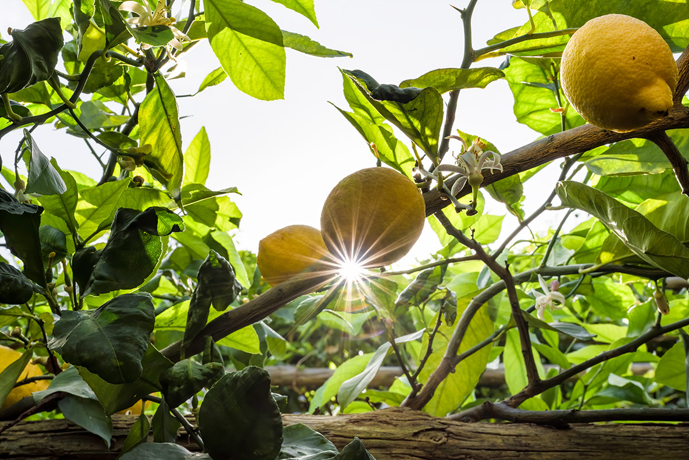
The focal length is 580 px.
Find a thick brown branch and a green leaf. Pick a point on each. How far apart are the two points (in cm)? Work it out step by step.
Thick brown branch: at (255, 308), depth ~ 39.3 cm
Green leaf: at (163, 136), depth ~ 41.5 cm
Gap in the image plane ~ 13.7 cm
Depth gap = 41.5 - 39.3 = 2.2 cm
Straight-line distance = sqrt(gap in the image plane**2 + depth gap**2) = sqrt(13.7**2 + 2.2**2) = 13.9 cm
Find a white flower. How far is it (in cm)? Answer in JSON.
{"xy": [472, 165], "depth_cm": 37.3}
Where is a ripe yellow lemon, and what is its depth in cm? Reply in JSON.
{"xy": [618, 72], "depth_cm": 35.4}
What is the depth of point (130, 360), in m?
0.30
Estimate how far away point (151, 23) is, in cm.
37.5
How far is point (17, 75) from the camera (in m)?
0.32
